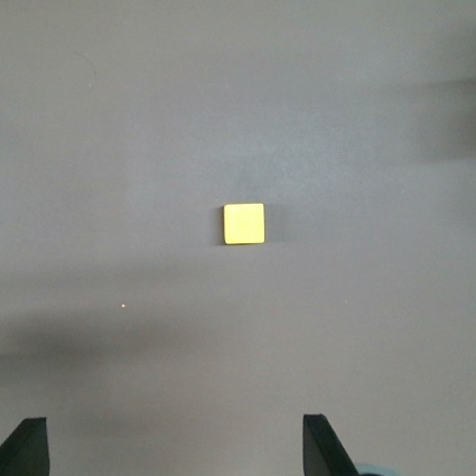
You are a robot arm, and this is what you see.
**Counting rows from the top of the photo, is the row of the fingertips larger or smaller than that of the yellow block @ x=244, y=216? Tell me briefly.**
The row number is larger for the fingertips.

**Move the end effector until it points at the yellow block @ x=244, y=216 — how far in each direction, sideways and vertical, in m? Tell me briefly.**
Move the gripper 0.07 m to the right and 0.08 m up.

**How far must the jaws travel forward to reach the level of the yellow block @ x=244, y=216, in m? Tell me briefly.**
0.40 m in the pointing direction.

